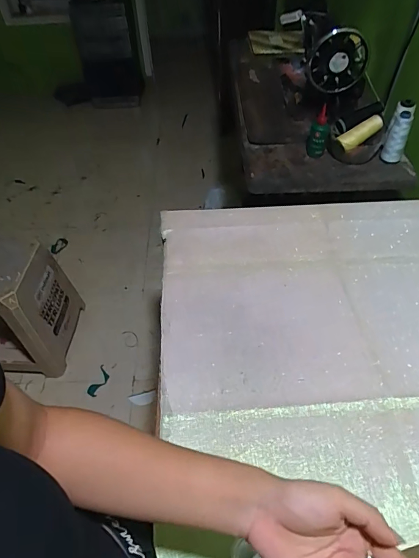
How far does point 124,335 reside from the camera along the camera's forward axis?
5.011ft

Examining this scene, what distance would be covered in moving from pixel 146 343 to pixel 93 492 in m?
1.181

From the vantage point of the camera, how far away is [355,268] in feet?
2.371

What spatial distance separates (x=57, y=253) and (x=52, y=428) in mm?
1638

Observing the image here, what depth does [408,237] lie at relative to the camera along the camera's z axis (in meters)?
0.760

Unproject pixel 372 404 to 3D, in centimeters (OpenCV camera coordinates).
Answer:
(23.0, 17.7, 55.6)

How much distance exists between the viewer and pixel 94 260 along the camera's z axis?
1826 mm

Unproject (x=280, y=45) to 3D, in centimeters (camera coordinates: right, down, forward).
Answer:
(25.7, -84.3, 142.2)

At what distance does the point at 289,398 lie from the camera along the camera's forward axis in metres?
0.564

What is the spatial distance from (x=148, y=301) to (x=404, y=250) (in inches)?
42.27

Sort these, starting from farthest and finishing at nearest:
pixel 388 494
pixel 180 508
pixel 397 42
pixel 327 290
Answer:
pixel 397 42 > pixel 327 290 > pixel 388 494 > pixel 180 508

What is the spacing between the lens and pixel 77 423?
1.103 ft

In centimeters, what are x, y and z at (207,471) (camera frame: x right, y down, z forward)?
(-0.2, 15.5, 31.8)

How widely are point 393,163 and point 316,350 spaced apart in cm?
56.2

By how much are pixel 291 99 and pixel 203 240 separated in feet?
1.899

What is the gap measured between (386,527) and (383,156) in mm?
844

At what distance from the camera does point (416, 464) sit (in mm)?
504

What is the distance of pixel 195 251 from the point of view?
758mm

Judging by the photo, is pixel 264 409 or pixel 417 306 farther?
pixel 417 306

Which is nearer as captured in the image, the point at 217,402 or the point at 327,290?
the point at 217,402

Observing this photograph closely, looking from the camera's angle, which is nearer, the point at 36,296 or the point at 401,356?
the point at 401,356

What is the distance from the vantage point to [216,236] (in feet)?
2.578

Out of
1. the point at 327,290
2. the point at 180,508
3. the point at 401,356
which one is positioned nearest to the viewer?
the point at 180,508
